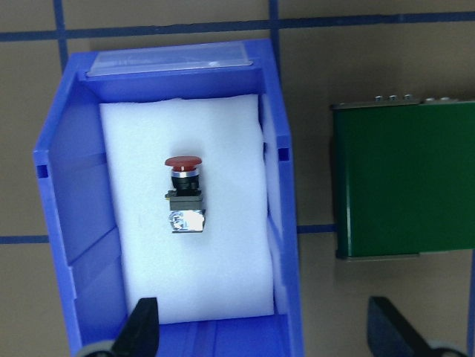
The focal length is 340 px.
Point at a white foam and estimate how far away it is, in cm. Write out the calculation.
Position in the image: (211, 274)
Edges: (179, 99), (197, 320)
Size in the image = √((197 - 179)² + (320 - 99)²) = 222 px
Physical size ≈ 25.0 cm
Distance from the camera = focal length · physical size / size in the image = 340 · 25.0 / 222 = 38.3 cm
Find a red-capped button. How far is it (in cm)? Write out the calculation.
Position in the image: (182, 163)
Edges: (165, 163), (199, 163)
Size in the image = 199 - 165 = 34 px
Physical size ≈ 3.4 cm
Distance from the camera = focal length · physical size / size in the image = 340 · 3.4 / 34 = 34.0 cm
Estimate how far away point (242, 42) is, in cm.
33.8
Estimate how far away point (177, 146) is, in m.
0.373
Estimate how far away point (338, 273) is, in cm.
43.0
